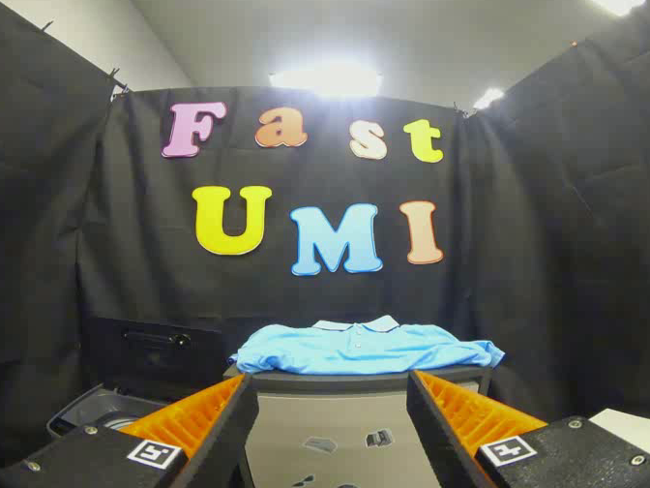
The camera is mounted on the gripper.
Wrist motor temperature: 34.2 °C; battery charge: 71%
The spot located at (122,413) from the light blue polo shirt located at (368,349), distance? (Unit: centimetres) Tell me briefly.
My estimate is 61 cm.
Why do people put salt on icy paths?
Salt lowers the freezing point of water, which helps the ice melt.
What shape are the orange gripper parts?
Tapered wedges with ridges
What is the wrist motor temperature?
34.2 °C
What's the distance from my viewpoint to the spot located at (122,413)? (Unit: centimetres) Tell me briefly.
The spot located at (122,413) sits about 52 cm away.
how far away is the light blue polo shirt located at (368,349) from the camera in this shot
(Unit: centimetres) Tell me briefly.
Somewhere near 49 cm.
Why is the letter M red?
The letter M is actually blue, not red.
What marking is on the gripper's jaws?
Black-and-white square tags
